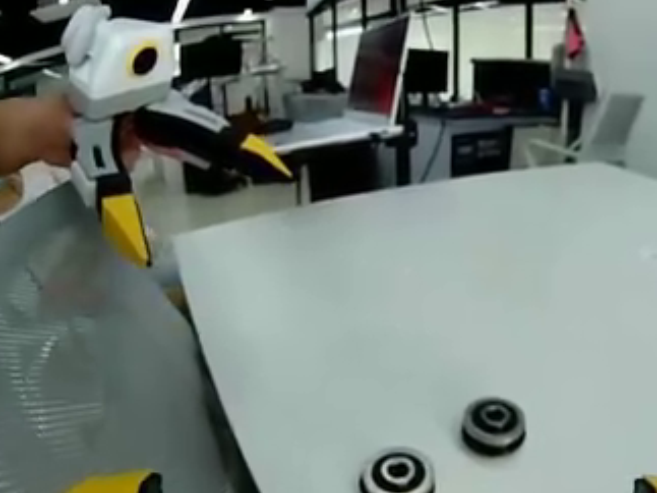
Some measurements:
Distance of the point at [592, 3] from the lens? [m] 1.931 m
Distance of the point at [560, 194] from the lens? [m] 0.772 m
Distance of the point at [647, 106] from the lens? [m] 1.868 m
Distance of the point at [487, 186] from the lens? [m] 0.829 m
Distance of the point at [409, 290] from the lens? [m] 0.457 m
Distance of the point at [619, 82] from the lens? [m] 1.959 m
